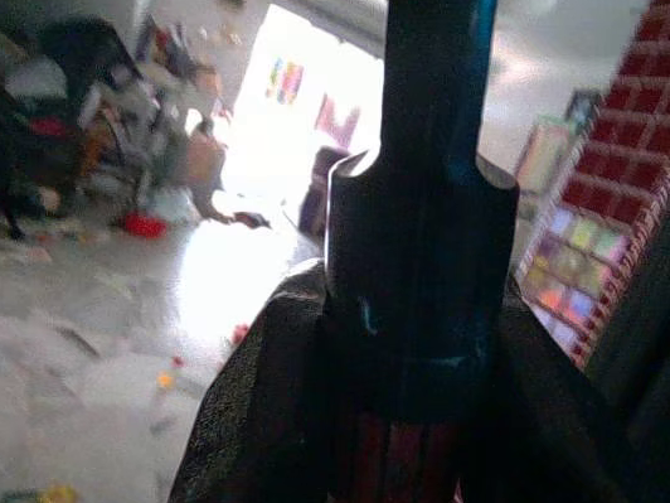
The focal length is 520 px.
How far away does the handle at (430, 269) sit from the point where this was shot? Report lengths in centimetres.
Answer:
6.0
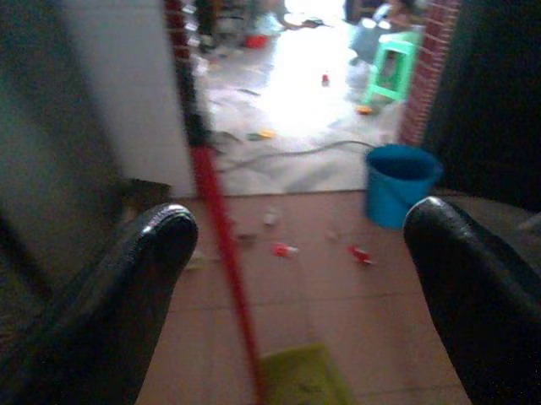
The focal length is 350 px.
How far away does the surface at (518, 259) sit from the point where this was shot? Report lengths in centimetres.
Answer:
7.1
